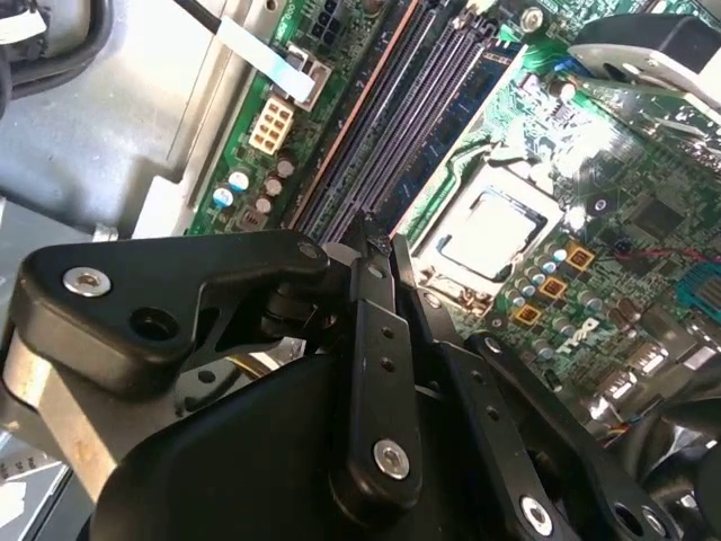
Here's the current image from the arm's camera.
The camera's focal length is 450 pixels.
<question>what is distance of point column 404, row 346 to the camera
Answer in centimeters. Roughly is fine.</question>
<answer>9 centimeters</answer>
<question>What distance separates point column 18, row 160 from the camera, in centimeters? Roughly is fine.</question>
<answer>19 centimeters</answer>
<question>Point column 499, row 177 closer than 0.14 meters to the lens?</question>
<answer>no</answer>
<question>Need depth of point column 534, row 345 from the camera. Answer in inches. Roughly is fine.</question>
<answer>9 inches</answer>
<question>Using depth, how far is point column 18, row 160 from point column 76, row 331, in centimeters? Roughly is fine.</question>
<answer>18 centimeters</answer>
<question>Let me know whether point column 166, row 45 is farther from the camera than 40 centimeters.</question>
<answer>no</answer>
